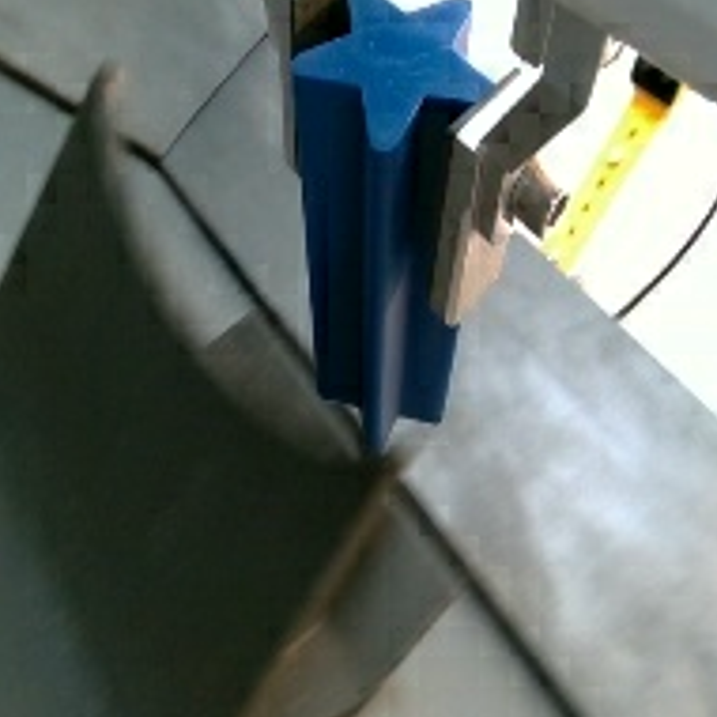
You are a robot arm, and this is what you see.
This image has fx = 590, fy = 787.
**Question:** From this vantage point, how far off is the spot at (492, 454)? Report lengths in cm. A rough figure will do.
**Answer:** 36 centimetres.

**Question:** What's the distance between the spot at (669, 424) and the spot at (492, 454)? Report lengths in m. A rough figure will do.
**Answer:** 0.12 metres.

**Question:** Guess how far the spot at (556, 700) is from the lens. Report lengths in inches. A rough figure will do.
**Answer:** 12 inches.

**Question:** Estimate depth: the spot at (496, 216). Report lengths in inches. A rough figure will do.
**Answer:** 4 inches.

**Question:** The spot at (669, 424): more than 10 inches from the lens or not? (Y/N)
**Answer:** Y.

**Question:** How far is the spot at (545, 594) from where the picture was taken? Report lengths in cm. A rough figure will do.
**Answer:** 32 centimetres.

